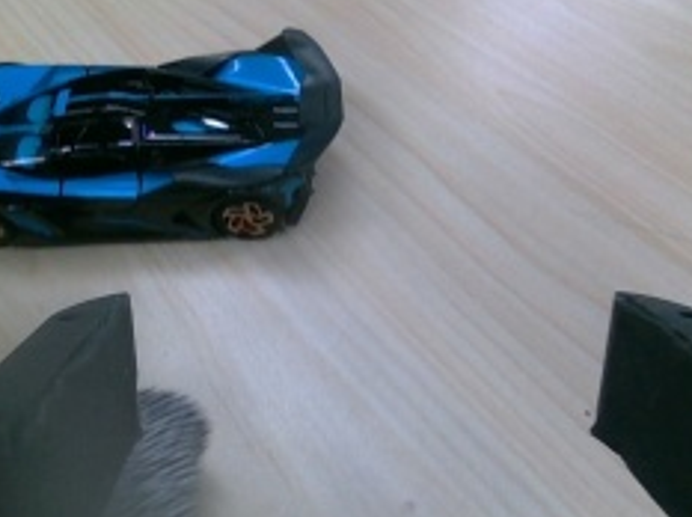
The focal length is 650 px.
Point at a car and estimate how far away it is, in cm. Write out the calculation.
Location: (66, 153)
Opposite edges: (113, 65), (133, 236)
Span in the image = √((133 − 113)² + (236 − 65)²) = 172 px
Actual span ≈ 5.8 cm
Depth = focal length × actual span / span in the image = 650 × 5.8 / 172 = 21.9 cm
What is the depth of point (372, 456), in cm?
17.7
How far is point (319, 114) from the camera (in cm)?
20.4
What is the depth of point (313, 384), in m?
0.188
